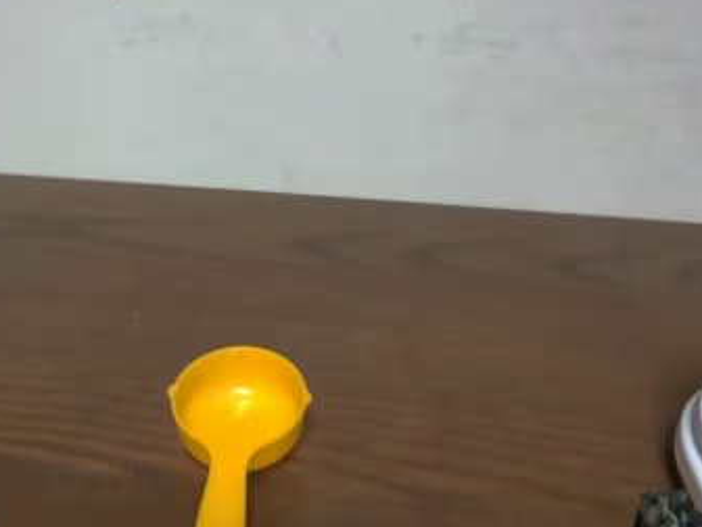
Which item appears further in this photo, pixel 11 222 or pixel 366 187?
pixel 366 187

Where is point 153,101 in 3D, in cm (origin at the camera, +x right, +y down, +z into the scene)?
(-17.2, -14.0, 59.0)

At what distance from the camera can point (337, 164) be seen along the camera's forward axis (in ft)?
2.008

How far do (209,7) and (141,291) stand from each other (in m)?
0.250

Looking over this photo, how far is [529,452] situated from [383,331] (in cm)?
12.1

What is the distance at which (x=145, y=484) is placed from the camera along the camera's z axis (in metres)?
0.302

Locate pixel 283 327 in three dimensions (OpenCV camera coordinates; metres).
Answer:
(-0.043, 0.040, 0.421)

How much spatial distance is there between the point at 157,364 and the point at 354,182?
296 mm

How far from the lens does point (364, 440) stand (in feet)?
1.104

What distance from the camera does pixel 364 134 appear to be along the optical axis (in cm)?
59.9

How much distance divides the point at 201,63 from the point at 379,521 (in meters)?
0.420

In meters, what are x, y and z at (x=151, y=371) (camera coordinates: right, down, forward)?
(-0.113, 0.061, 0.375)

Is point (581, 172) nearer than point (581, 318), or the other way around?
point (581, 318)

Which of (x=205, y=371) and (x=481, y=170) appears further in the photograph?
(x=481, y=170)

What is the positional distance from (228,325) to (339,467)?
13.6 cm

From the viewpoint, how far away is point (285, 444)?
317mm

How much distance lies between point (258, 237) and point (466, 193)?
205 millimetres

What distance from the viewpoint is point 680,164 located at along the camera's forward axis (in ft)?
1.987

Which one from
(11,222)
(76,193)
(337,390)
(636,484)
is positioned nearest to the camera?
(636,484)

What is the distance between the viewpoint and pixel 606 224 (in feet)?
1.906

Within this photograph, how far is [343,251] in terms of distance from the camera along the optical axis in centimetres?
51.3

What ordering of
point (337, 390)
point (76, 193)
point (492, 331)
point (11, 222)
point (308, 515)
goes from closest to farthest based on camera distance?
point (308, 515) → point (337, 390) → point (492, 331) → point (11, 222) → point (76, 193)

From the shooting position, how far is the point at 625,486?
321 millimetres
